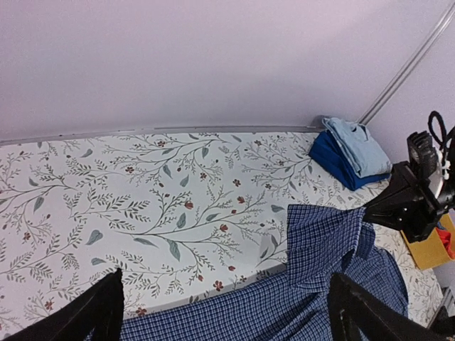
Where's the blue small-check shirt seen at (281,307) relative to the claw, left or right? Right
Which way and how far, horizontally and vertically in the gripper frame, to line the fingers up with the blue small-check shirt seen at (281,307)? Right by 9.5 cm, down by 28.0 cm
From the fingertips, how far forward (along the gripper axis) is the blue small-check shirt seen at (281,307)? ~15.8 cm
